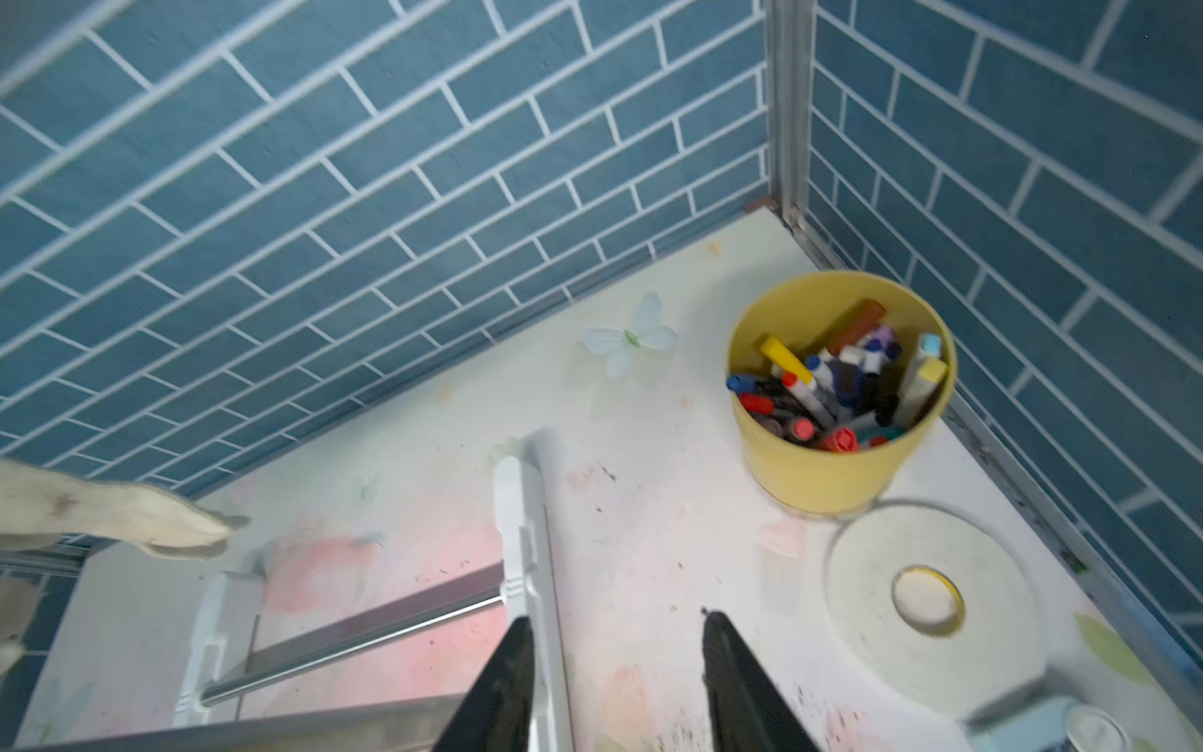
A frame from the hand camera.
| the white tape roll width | 124 millimeters. |
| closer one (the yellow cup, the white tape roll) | The yellow cup. |
